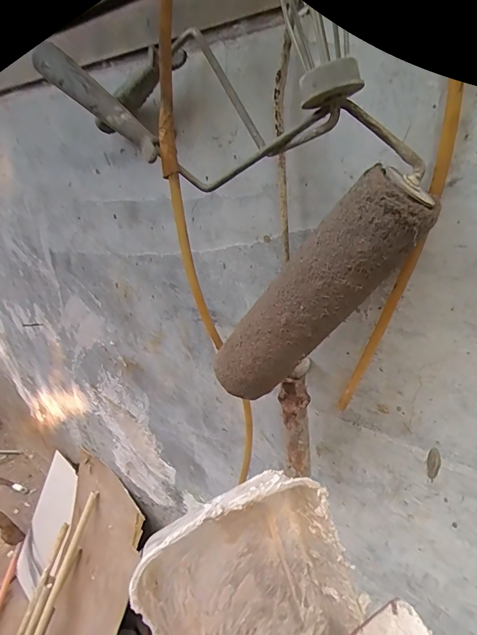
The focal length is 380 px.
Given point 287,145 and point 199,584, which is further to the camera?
point 287,145

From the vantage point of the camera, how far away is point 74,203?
2.012ft

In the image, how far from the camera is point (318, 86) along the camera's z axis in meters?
0.220

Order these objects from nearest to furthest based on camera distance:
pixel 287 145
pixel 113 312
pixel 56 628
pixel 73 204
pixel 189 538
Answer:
pixel 189 538 < pixel 287 145 < pixel 73 204 < pixel 113 312 < pixel 56 628

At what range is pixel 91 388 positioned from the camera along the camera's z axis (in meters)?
0.976

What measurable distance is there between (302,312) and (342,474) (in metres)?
0.284

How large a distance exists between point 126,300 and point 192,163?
30.1 cm

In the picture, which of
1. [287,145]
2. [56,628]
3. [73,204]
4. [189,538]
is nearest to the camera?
[189,538]

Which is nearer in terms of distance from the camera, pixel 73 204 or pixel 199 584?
pixel 199 584

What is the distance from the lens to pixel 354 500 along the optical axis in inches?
19.00

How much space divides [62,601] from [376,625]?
4.526 ft

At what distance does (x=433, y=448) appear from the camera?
0.367m

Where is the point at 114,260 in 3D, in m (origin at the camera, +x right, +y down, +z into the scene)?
(-0.197, -0.090, 0.607)

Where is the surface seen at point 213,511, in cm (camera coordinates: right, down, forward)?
(-1.2, 9.8, 19.3)

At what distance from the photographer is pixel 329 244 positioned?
26.0 cm

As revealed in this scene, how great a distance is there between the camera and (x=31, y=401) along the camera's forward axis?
1.479 meters

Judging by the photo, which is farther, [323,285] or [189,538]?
[323,285]

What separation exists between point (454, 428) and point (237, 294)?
253 mm

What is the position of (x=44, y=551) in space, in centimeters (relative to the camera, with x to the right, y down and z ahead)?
(-78.7, 94.8, 154.4)

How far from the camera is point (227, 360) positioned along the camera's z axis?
0.348 metres

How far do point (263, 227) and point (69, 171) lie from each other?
1.163 ft

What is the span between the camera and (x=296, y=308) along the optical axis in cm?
28.8

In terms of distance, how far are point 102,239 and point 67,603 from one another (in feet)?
4.093
